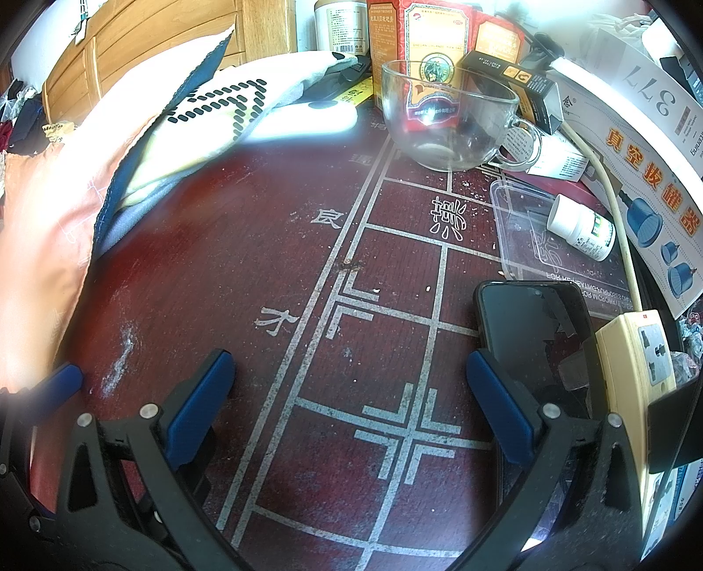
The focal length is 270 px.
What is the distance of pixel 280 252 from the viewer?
0.153 m

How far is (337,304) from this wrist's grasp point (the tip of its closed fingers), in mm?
28

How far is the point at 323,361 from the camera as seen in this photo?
11.7cm

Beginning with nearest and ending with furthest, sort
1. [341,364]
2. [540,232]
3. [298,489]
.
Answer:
1. [298,489]
2. [341,364]
3. [540,232]

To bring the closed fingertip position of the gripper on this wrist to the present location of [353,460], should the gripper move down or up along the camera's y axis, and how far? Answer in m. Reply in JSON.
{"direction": "down", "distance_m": 0.033}

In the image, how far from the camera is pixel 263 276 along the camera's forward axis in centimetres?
14.3

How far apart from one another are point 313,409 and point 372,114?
0.297 metres

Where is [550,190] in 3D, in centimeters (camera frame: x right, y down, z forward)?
(19.2, -8.9, 19.5)

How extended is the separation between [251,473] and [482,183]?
0.246 meters

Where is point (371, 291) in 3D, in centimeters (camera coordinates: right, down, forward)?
(1.2, 0.4, 13.8)

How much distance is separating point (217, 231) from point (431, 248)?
137 mm

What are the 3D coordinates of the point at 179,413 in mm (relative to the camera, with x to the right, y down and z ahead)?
(-53, 40, 66)

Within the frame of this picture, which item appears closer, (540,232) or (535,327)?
(535,327)

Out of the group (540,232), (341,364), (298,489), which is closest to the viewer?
(298,489)

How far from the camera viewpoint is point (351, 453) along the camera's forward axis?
9.4cm

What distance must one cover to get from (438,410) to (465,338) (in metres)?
0.038

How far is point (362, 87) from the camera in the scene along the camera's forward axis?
27.3cm

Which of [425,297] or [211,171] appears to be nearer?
[425,297]

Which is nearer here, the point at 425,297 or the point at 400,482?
the point at 400,482

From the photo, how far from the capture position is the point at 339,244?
15.6 cm

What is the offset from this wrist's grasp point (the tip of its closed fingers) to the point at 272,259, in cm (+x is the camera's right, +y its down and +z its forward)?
(-4.4, -5.1, 2.1)

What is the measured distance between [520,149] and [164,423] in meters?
0.288

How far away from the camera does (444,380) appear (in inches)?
4.38

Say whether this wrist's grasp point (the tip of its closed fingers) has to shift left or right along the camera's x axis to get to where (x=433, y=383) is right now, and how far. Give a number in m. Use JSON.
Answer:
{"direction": "right", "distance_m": 0.036}

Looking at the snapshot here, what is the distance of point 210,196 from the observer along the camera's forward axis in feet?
0.607

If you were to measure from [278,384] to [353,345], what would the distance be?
3.8cm

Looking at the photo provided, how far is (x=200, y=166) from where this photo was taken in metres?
0.194
